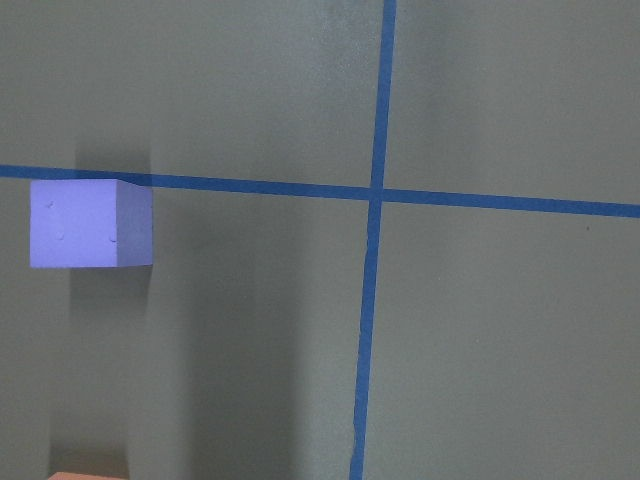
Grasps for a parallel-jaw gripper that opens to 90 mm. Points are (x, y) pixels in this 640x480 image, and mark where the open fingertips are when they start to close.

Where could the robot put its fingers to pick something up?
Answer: [[93, 279], [96, 172]]

